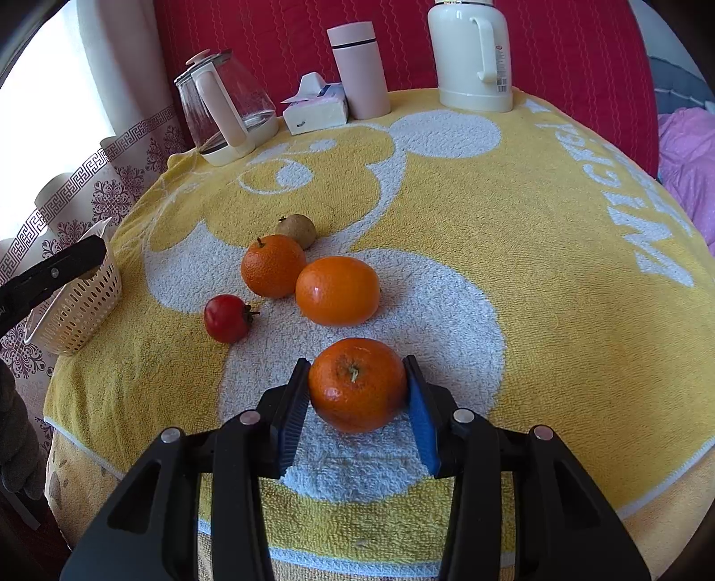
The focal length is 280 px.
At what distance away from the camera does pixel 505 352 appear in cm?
11.4

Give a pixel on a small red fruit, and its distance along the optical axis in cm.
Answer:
(227,317), 14.4 cm

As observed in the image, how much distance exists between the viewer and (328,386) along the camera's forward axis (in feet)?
0.309

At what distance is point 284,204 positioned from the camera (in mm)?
239

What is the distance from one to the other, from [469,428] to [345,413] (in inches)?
1.70

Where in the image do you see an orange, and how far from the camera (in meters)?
(358, 385), 0.092 meters

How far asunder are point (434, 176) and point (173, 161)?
49.6cm

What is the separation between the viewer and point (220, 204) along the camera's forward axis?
275mm

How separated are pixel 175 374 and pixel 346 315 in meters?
0.127

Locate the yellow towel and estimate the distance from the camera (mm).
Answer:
(536, 268), 137 mm

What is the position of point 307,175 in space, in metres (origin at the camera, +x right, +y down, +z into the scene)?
(-0.049, -0.121, 0.260)

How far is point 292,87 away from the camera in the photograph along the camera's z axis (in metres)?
0.618

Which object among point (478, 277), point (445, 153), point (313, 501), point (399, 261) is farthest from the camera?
point (445, 153)

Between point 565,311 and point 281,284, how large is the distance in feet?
0.528

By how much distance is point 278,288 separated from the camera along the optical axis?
6.10 inches

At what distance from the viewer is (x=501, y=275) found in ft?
0.460

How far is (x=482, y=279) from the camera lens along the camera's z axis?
14.2cm

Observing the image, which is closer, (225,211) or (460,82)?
(225,211)

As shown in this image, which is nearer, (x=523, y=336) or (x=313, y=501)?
(x=313, y=501)

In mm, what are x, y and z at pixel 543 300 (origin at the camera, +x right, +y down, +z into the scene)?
(102, 3, 124)
